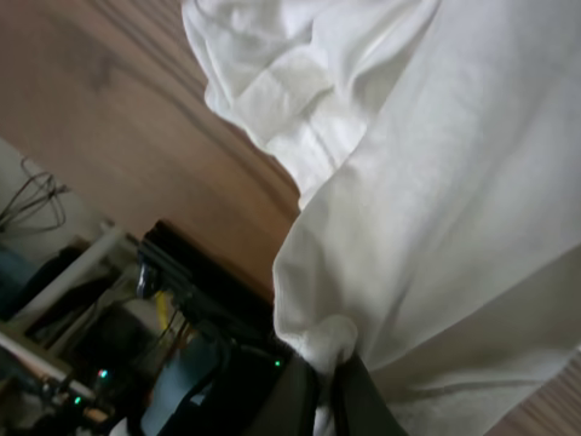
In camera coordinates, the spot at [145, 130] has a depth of twenty-six centimetres.
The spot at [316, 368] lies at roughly eight centimetres from the camera.
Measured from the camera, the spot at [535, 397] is twenty-six centimetres away.
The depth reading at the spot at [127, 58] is twenty-two centimetres.
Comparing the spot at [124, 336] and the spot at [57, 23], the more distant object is the spot at [124, 336].
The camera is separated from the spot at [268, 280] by thirty-two centimetres.
